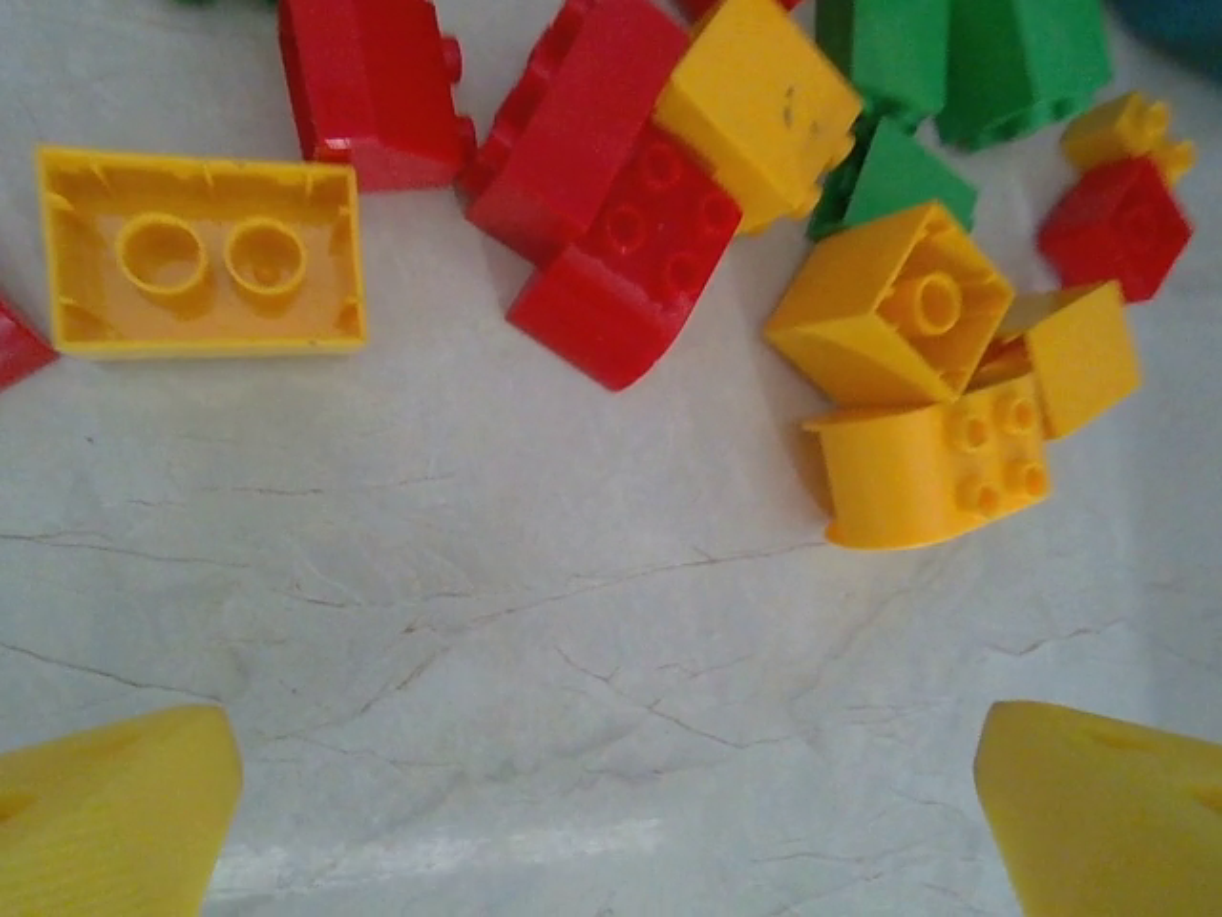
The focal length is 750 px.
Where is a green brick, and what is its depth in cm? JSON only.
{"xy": [1028, 58], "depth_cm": 18.8}
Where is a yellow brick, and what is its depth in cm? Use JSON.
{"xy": [753, 94], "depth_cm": 15.5}
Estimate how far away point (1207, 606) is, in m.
0.276
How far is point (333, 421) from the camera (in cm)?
15.4
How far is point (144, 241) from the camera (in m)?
0.124
